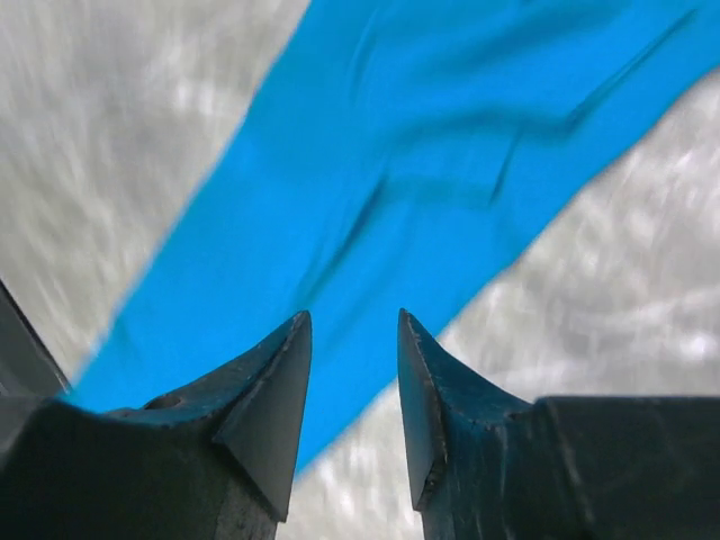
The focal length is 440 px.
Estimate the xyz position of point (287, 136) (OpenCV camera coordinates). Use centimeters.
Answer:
(-5.6, -9.0, 30.4)

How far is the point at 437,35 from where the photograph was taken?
0.264 meters

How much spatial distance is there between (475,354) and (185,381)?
235 mm

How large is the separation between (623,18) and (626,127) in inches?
2.26

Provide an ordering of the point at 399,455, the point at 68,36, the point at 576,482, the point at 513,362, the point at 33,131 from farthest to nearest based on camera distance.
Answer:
1. the point at 33,131
2. the point at 68,36
3. the point at 399,455
4. the point at 513,362
5. the point at 576,482

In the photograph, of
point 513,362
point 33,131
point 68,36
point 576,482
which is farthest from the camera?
point 33,131

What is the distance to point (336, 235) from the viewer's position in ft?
1.000

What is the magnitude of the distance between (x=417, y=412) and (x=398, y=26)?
252mm

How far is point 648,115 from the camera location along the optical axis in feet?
0.785

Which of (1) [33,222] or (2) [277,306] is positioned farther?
(1) [33,222]

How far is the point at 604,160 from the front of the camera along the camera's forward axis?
249mm

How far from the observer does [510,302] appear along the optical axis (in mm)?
281

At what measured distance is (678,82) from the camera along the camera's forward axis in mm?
233

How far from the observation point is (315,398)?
329mm

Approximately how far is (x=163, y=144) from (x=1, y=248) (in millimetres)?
210

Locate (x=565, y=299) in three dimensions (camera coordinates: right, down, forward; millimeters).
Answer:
(121, 20, 271)

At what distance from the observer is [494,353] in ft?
0.945

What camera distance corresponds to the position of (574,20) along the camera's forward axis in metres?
0.244

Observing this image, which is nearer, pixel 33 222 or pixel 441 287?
pixel 441 287

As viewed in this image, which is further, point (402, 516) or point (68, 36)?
point (68, 36)

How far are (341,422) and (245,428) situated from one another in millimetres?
265

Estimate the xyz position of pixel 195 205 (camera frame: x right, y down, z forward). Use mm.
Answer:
(-132, -48, 336)

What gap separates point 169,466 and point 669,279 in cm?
28.3
